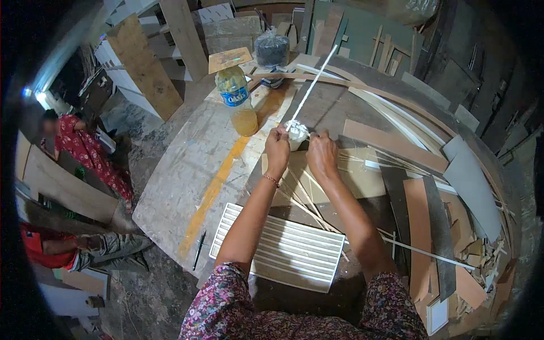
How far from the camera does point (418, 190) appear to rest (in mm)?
398

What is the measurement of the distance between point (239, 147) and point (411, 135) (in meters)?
0.680

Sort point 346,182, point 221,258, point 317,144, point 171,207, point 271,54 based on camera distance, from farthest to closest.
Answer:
point 271,54
point 171,207
point 346,182
point 317,144
point 221,258

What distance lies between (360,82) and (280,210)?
25.74 inches

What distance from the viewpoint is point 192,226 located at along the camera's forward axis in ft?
1.689

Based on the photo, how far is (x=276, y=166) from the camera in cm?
35.9

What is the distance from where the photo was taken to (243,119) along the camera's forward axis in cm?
55.2

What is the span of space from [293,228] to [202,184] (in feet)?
1.159

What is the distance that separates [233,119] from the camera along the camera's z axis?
557 mm

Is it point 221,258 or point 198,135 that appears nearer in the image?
point 221,258

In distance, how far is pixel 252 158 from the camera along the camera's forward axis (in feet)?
1.961

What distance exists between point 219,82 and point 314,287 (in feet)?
1.938

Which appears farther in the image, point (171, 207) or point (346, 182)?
point (171, 207)

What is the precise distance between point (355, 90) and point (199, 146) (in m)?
0.680

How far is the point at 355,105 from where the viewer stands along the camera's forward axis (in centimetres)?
60.9

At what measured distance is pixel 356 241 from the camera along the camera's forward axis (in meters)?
0.303

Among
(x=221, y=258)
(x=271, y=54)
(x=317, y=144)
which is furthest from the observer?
(x=271, y=54)

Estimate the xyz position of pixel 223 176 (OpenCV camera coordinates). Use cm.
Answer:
(-19.9, 0.1, 57.8)

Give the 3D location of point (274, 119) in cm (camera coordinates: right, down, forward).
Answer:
(-2.9, -21.8, 65.1)

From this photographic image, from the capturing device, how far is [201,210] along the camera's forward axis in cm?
53.3

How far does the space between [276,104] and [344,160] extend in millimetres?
382

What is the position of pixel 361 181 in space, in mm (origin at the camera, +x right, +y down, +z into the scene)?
(234, 17, 477)

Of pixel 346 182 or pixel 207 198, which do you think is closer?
pixel 346 182
